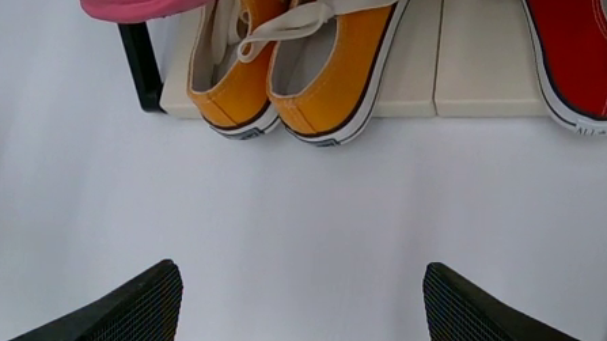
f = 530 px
the orange canvas sneaker @ 227,86 lateral side: Left
end effector to the orange canvas sneaker @ 227,86 axial: 20.5 cm
